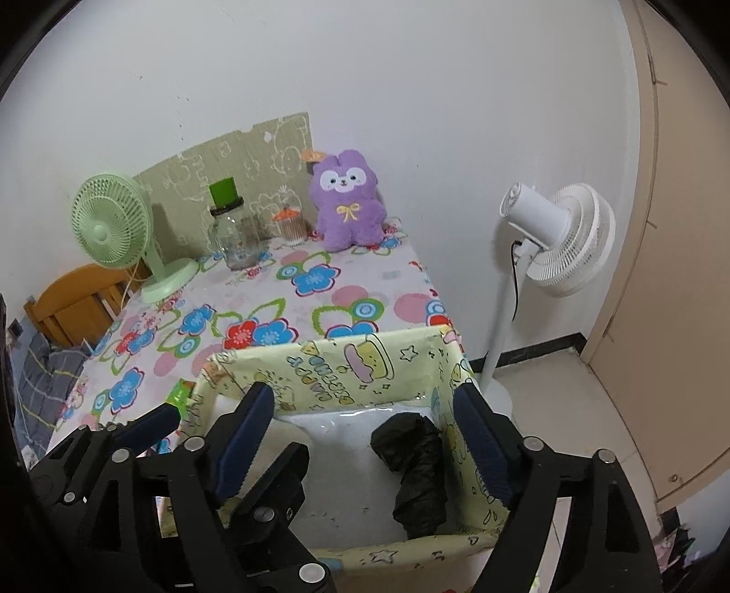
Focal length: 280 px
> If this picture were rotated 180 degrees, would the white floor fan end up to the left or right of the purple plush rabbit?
left
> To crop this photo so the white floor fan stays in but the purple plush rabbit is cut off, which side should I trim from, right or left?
left
